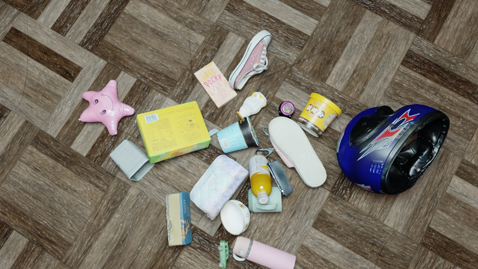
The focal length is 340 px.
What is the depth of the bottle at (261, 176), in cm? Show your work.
Edges: (256, 154), (264, 204)
Actual size parallel to the image plane ≈ 16.4 cm
Size in the image = √((264 - 256)² + (204 - 154)²) = 51 px
Depth = focal length × actual size / size in the image = 340 × 16.4 / 51 = 109.3 cm
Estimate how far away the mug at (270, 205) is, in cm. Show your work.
Edges: (248, 199), (281, 199)
Actual size parallel to the image plane ≈ 10.8 cm
Size in the image = 281 - 248 = 33 px
Depth = focal length × actual size / size in the image = 340 × 10.8 / 33 = 111.3 cm
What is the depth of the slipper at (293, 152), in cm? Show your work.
Edges: (275, 117), (318, 186)
Actual size parallel to the image plane ≈ 27.8 cm
Size in the image = √((318 - 275)² + (186 - 117)²) = 81 px
Depth = focal length × actual size / size in the image = 340 × 27.8 / 81 = 116.7 cm
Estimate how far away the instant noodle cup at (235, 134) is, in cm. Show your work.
Edges: (219, 144), (255, 131)
Actual size parallel to the image plane ≈ 12.9 cm
Size in the image = √((255 - 219)² + (144 - 131)²) = 38 px
Depth = focal length × actual size / size in the image = 340 × 12.9 / 38 = 115.4 cm
